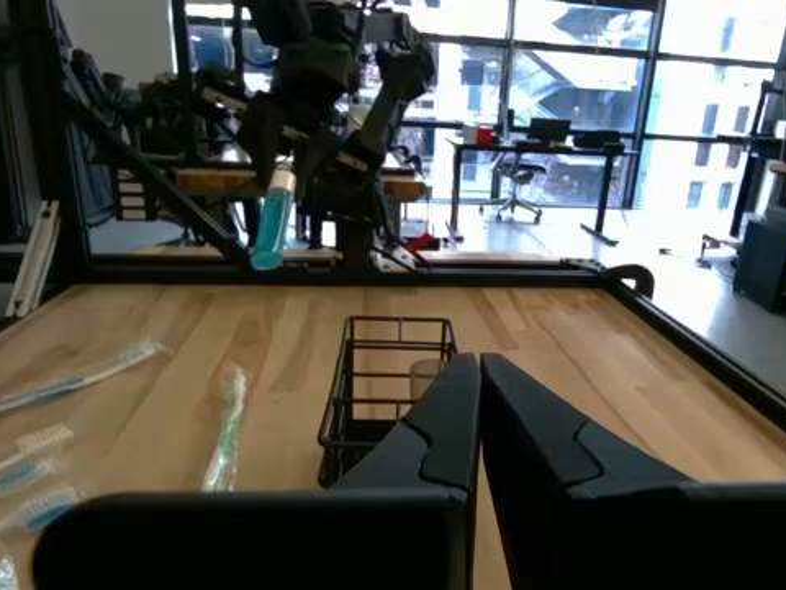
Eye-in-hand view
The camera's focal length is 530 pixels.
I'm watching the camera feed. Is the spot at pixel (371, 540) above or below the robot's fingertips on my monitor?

Below.

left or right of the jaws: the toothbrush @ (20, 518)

Left.

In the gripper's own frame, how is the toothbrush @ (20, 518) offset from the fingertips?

Left 256 mm, then down 178 mm, then forward 146 mm.

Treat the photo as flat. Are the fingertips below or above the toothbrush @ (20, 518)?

Above.

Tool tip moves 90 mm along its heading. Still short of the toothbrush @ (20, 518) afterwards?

Yes.

